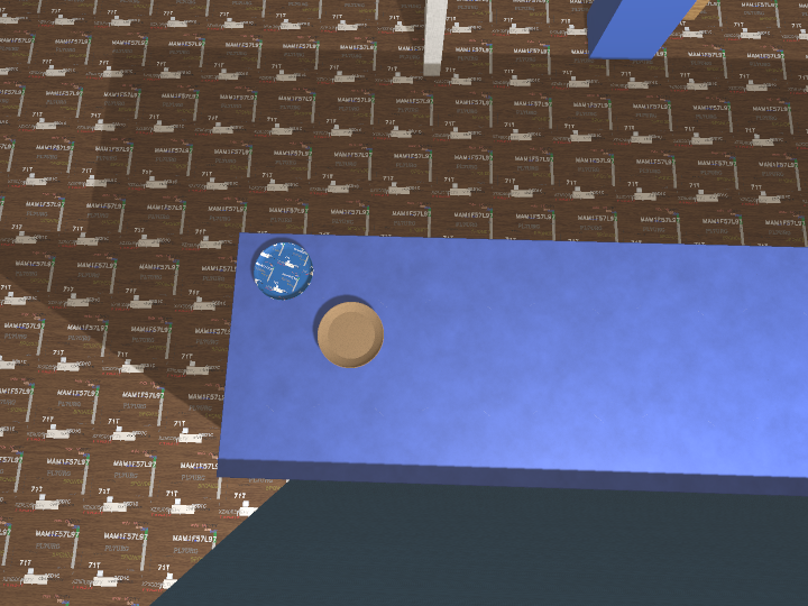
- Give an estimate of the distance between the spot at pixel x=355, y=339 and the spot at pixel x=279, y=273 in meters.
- 0.25 m
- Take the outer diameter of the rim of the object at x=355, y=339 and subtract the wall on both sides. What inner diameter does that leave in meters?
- 0.16 m
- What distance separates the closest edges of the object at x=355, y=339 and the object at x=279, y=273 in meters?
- 0.08 m
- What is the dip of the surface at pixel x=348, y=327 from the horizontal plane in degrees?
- 0°
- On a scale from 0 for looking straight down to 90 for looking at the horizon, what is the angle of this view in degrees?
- 9°
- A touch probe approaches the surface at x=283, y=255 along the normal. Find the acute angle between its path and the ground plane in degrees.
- 90°
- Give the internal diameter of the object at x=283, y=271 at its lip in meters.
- 0.15 m
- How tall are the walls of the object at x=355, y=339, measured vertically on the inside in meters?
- 0.01 m
